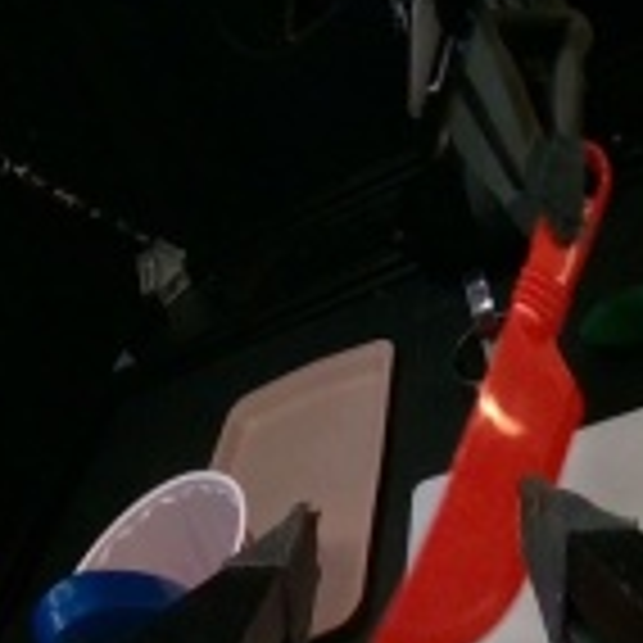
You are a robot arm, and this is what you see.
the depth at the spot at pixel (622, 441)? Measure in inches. 13.8 in
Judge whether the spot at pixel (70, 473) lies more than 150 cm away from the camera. No
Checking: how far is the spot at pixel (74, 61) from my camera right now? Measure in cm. 81.4 cm
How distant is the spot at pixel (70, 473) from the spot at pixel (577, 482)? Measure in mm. 481 mm
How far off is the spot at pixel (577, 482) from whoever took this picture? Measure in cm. 34.8 cm
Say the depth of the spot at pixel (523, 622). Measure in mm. 306 mm
